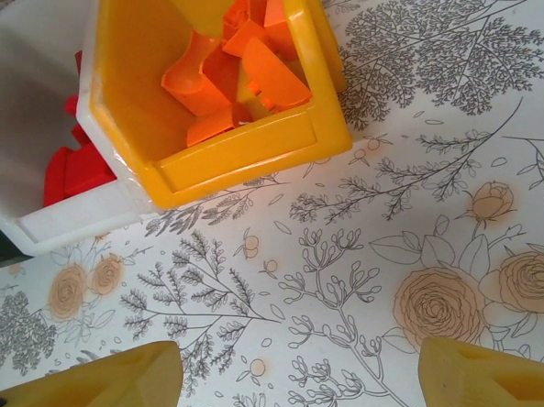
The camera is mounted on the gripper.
**Question:** Where should a highlight box go to cover the white container near (41, 31), right or left?
**Answer:** Left

**Question:** If the camera swivels sideways, in which direction, left or right, is the white container near (41, 31) lost before it is ever centred?
**Answer:** Right

**Question:** To turn away from the orange-yellow bin near (141, 34), should the wrist camera pan left or right?
**Answer:** Right

